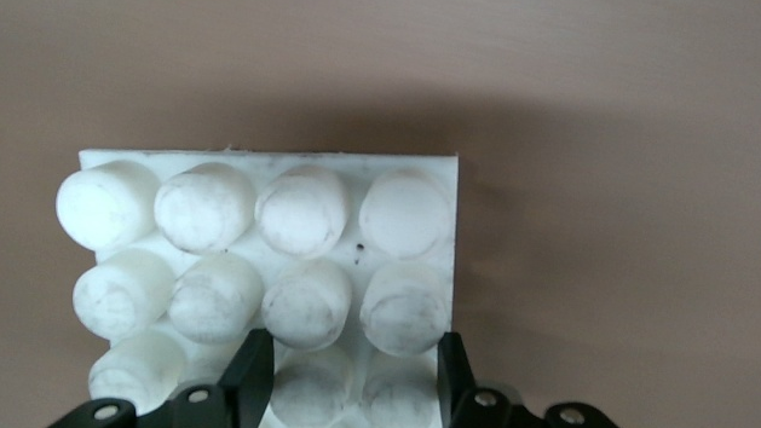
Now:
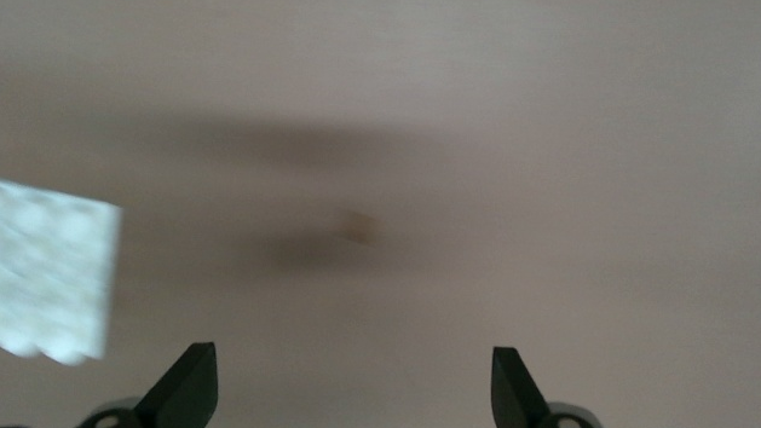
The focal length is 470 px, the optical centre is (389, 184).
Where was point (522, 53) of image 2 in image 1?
out of view
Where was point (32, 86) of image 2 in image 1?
out of view
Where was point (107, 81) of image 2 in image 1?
out of view
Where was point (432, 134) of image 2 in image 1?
out of view
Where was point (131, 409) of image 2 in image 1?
on the gripper
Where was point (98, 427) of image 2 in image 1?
on the gripper
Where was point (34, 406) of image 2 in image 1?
out of view
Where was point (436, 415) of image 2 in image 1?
out of view
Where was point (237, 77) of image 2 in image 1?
out of view
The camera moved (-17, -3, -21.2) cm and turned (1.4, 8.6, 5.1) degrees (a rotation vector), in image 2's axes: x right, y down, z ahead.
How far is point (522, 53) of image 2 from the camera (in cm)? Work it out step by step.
In image 1: out of view, so can't triangulate
Depth ≈ 33.8 cm
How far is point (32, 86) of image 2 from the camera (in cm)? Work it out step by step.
In image 1: out of view, so can't triangulate
Depth ≈ 33.0 cm
